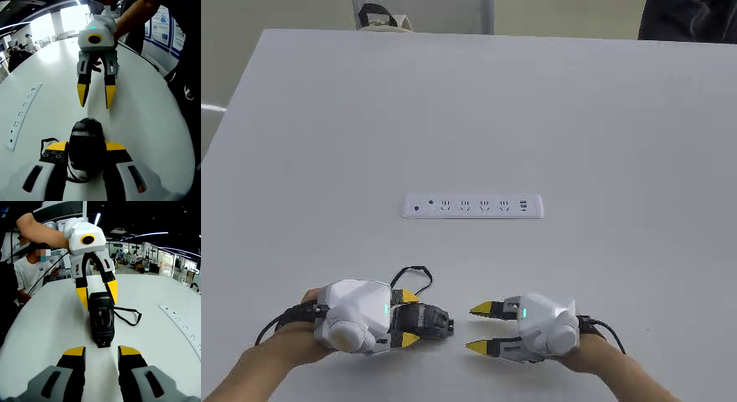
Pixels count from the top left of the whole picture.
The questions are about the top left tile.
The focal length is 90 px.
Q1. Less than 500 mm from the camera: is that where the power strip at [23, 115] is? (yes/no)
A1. Yes.

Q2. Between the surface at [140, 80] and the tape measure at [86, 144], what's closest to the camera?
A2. The tape measure at [86, 144].

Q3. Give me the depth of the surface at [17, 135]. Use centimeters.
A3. 15.3 cm.

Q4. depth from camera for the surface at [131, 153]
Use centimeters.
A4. 15.5 cm.

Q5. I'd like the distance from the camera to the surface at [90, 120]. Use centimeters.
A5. 12.2 cm.

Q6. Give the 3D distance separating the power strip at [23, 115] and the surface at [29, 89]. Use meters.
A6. 0.143 m.

